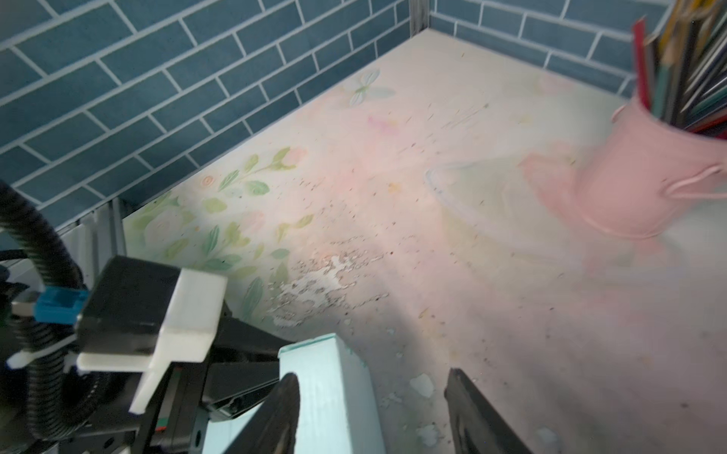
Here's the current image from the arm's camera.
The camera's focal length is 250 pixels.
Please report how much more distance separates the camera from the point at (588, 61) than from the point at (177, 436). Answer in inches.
Roughly 10.9 inches
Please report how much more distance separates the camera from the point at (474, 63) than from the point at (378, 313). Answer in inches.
Roughly 7.9 inches
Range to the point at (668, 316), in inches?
Roughly 9.2 inches
